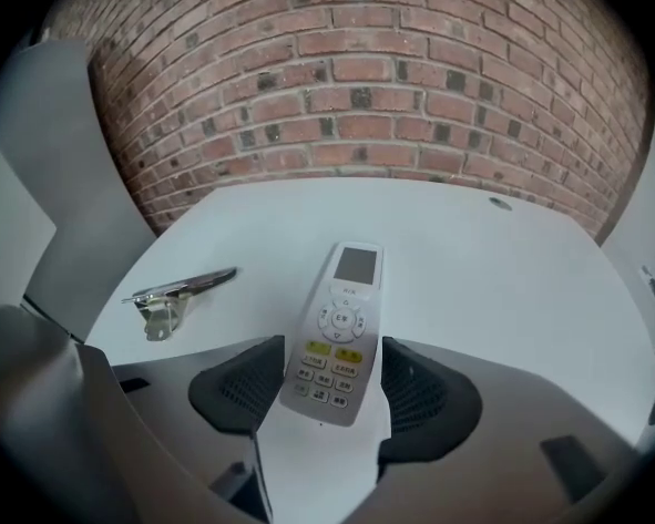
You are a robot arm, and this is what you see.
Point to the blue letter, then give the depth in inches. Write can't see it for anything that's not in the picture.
can't see it
whats closer to the camera point column 184, row 193 or the desk seen at column 464, row 276
Write can't see it for anything that's not in the picture.
desk seen at column 464, row 276
